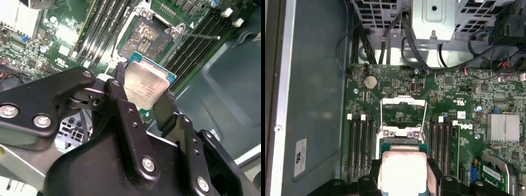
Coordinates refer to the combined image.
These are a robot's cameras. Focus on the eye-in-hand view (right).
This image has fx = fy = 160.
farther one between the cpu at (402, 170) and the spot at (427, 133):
The spot at (427, 133).
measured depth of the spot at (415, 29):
0.178 meters.
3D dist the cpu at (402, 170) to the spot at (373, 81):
0.145 meters.
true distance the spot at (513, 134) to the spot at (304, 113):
0.280 meters.
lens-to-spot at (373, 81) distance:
0.252 meters.
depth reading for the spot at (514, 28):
0.185 meters.
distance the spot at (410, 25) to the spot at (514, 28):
0.121 meters.
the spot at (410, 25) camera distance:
0.189 meters.
